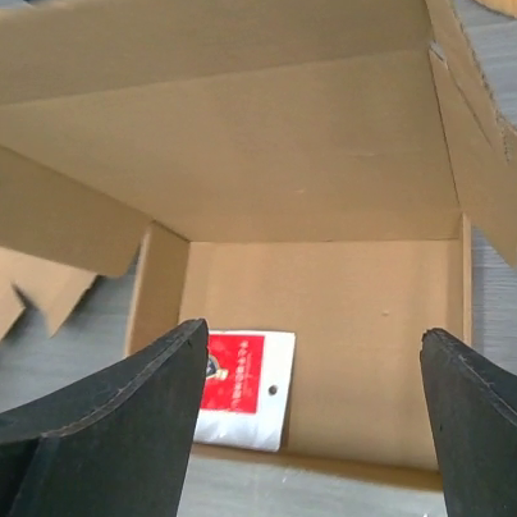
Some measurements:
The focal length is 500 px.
Looking at the picture, is the box near (296, 140) down or up from the red-and-white packet near (245, 402)? Just say which.
Answer: up
Which side should the red-and-white packet near (245, 402) be moved toward, right or left in this photo, to come in line with the gripper?
Answer: right
Quick check: is the box near (296, 140) left or right of the hand in the frame?
Answer: left
